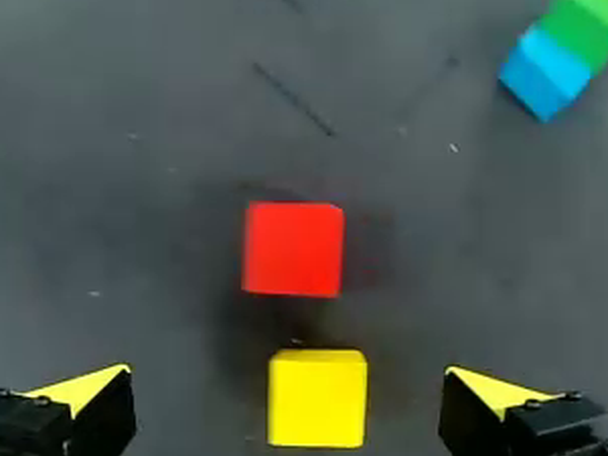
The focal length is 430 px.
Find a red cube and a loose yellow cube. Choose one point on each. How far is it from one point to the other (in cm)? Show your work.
Red cube: at (292, 248), depth ≈ 13.9 cm
Loose yellow cube: at (317, 398), depth ≈ 13.0 cm
Difference in the image plane ≈ 4.9 cm
Depth difference = 13.9 − 13.0 = 0.9 cm
Distance = √(difference in the image plane² + depth difference²) = √(4.9² + 0.9²) = 5.0 cm
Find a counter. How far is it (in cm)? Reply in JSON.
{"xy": [124, 27], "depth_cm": 19.9}
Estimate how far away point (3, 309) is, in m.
0.181
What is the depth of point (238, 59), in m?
0.186
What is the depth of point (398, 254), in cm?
16.2
